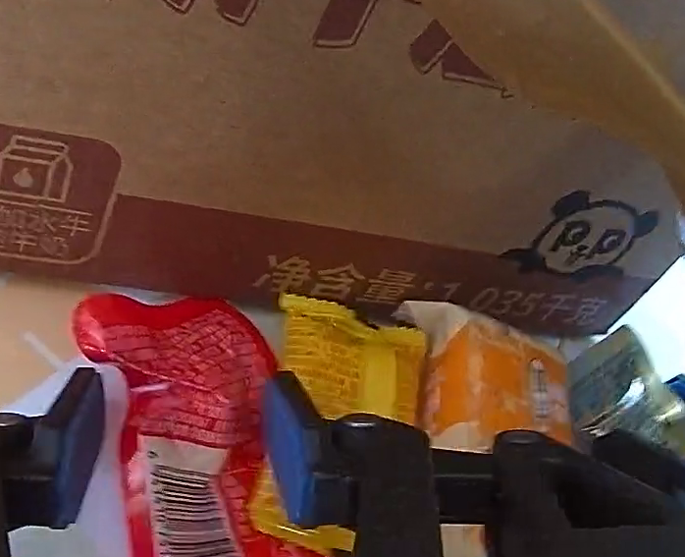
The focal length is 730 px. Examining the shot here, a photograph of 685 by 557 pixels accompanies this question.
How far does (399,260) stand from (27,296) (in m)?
0.102

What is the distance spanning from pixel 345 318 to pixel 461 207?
0.043 metres

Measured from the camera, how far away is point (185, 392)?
0.502 feet

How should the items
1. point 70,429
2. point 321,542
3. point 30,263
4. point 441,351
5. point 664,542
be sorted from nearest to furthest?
1. point 664,542
2. point 70,429
3. point 321,542
4. point 30,263
5. point 441,351

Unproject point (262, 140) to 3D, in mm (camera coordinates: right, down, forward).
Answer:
(-17, -30, 160)

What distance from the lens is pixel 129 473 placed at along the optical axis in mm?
141

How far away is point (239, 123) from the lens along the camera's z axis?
0.154 metres

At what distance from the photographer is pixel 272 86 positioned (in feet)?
0.485

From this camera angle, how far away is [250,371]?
0.529 feet

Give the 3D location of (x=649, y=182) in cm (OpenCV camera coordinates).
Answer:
(9.4, -2.6, 20.7)

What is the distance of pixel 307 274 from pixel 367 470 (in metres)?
0.112

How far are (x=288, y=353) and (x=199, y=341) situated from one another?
0.105 feet

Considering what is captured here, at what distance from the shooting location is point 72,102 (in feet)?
0.454

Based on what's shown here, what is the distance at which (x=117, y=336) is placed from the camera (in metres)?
0.152

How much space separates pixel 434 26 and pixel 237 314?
80mm

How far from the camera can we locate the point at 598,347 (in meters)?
0.242

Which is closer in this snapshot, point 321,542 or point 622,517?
point 622,517

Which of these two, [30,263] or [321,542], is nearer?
[321,542]

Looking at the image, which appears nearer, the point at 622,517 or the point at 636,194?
the point at 622,517

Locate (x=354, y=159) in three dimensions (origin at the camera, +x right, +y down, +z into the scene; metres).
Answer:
(0.003, -0.028, 0.171)

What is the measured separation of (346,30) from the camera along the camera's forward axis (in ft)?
0.462

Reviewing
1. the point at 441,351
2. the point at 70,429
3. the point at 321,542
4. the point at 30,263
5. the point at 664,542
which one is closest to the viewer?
the point at 664,542

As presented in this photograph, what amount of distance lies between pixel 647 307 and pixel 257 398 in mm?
225
